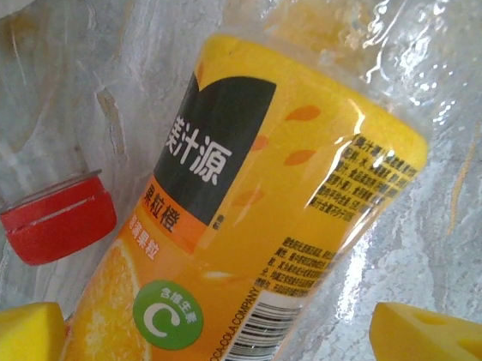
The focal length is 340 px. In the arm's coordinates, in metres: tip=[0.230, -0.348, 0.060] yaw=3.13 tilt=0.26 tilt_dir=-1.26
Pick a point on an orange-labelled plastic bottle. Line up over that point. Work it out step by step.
Orange-labelled plastic bottle: pixel (225, 204)
Going straight down, the gripper lands at: (216, 321)
Offset right in the image: about 0.004 m
Offset up in the image: about 0.037 m
Image right, in the arm's axes = (cos(yaw), sin(yaw)) = (cos(3.13), sin(3.13)) = (-1.000, 0.012)
Image up, in the arm's axes = (-sin(yaw), cos(yaw)) = (-0.012, -1.000)
Move = offset right * image right + offset up * image up = 0.004 * (-1.000, 0.012) + 0.037 * (-0.012, -1.000) = (-0.004, -0.037) m
New position = tip + move = (0.230, -0.348) + (-0.004, -0.037) = (0.226, -0.385) m
Distance to move = sqrt((-0.004)^2 + (-0.037)^2) = 0.037 m
Lined up to begin with (within 0.02 m)? 0.037 >= 0.02, so no
